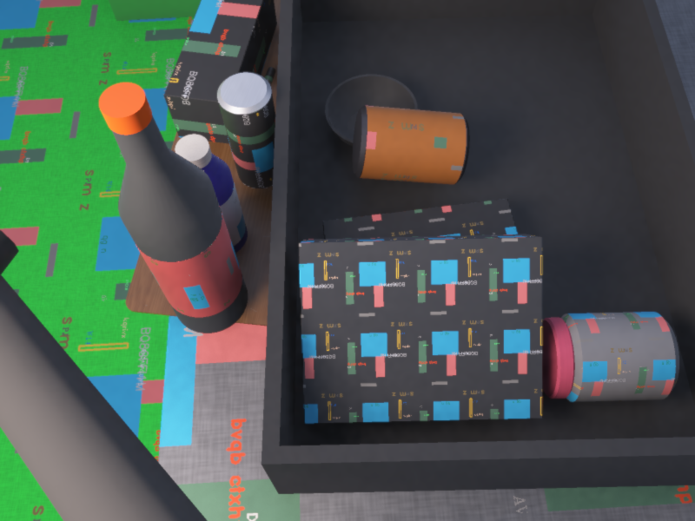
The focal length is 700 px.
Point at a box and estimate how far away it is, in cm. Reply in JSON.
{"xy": [421, 328], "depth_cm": 59.4}
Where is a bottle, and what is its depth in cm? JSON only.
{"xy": [174, 218], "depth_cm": 52.6}
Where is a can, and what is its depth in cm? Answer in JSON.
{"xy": [249, 127], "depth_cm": 68.3}
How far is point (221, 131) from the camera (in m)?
0.793
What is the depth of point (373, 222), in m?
0.709
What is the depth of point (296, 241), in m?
0.728
